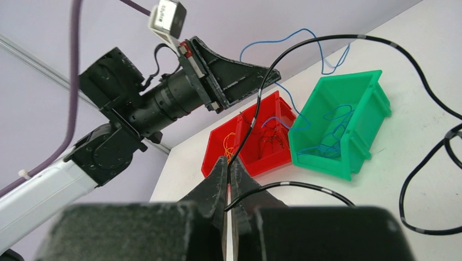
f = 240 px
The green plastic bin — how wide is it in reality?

131 mm

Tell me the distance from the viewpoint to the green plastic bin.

444 mm

